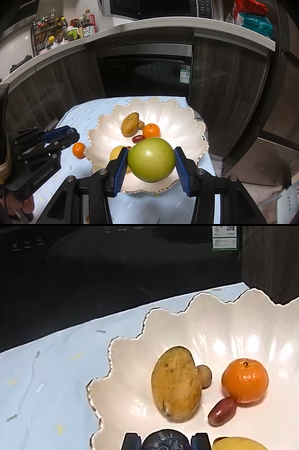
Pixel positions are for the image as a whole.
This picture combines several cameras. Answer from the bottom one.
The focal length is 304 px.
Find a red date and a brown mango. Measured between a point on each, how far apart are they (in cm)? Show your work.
Red date: at (222, 410), depth ≈ 28.0 cm
Brown mango: at (175, 390), depth ≈ 28.2 cm
Difference across the image ≈ 4.8 cm
Depth difference = 28.2 − 28.0 = 0.2 cm
Total distance = √(difference across the image² + depth difference²) = √(4.8² + 0.2²) = 4.8 cm
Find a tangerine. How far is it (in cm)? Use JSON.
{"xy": [244, 380], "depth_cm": 28.3}
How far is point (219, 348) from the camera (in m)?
0.347
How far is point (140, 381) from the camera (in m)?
0.306
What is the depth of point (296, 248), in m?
0.489
